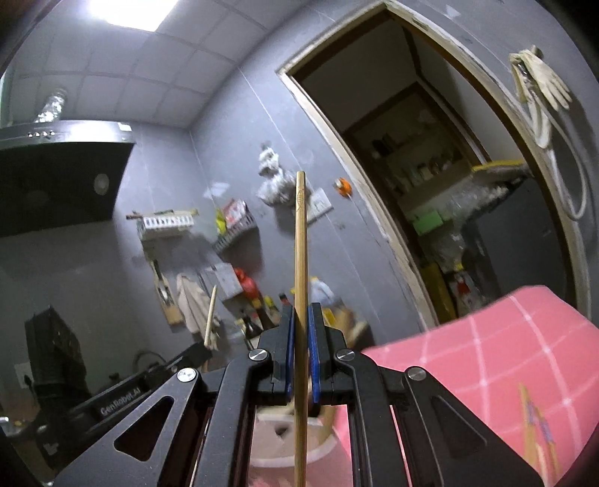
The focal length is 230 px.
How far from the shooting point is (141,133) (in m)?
1.044

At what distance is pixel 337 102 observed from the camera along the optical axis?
166.1cm

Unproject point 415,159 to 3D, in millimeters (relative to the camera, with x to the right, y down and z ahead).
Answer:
(1057, -811, 1757)

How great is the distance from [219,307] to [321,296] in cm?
48.9

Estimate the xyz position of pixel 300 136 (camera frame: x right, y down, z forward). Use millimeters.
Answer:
(11, -495, 915)

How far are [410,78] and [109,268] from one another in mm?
2547

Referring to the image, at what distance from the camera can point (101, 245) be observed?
68.9cm

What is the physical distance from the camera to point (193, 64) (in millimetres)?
907

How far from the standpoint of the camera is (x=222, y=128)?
117.7 cm

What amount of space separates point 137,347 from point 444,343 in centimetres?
94.0

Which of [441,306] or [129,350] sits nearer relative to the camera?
[129,350]

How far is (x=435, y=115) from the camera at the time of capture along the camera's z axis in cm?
150.4

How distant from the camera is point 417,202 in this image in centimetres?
180.1

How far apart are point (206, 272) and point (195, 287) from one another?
0.108 metres

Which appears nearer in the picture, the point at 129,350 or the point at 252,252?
the point at 129,350

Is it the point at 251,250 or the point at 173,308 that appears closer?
the point at 173,308

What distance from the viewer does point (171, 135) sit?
1.237 metres
